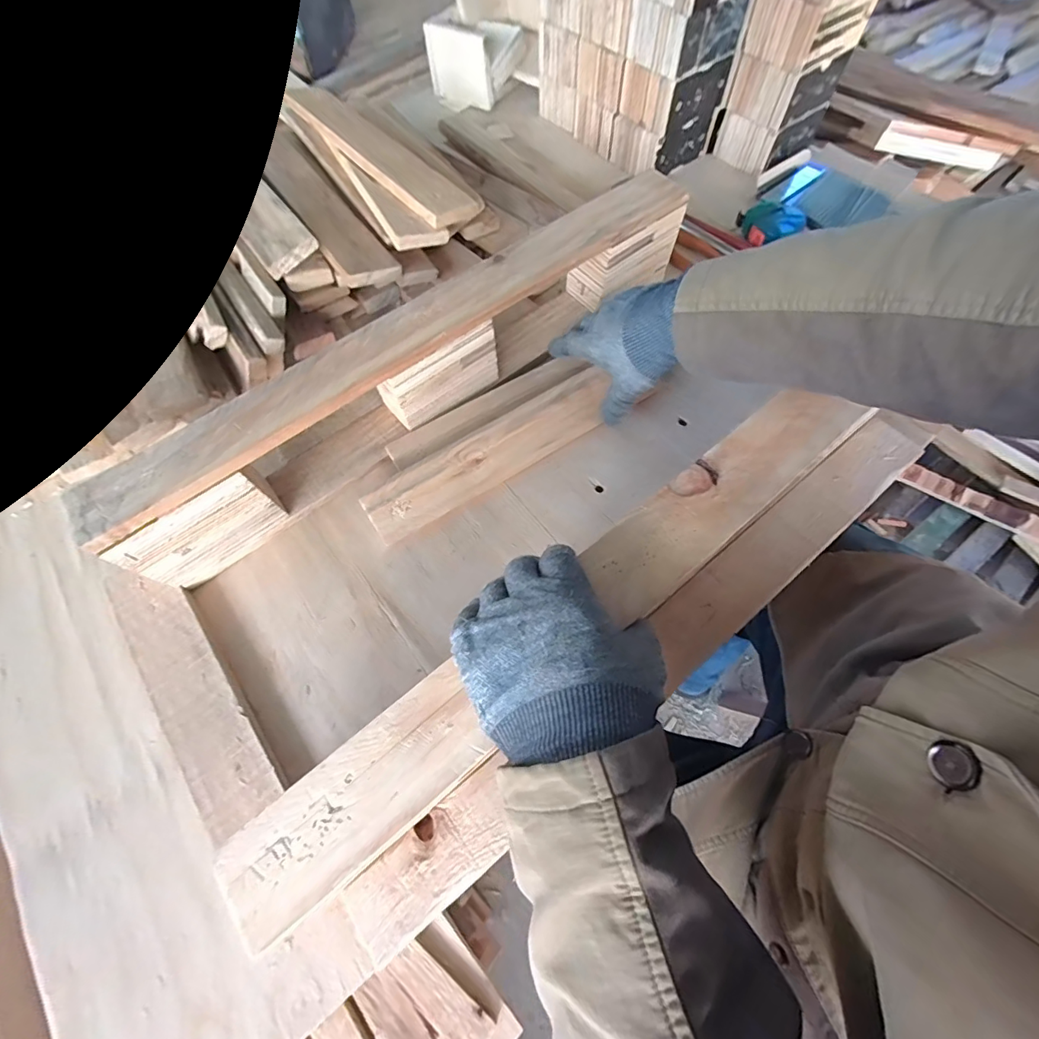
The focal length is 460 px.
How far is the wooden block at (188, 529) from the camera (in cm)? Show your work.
Edge pixels: (121, 568), (266, 480)
True size ≈ 15.9 cm
Size in pixels = √((266 - 121)² + (568 - 480)²) = 170 px
Depth = focal length × true size / size in pixels = 460 × 15.9 / 170 = 43.0 cm
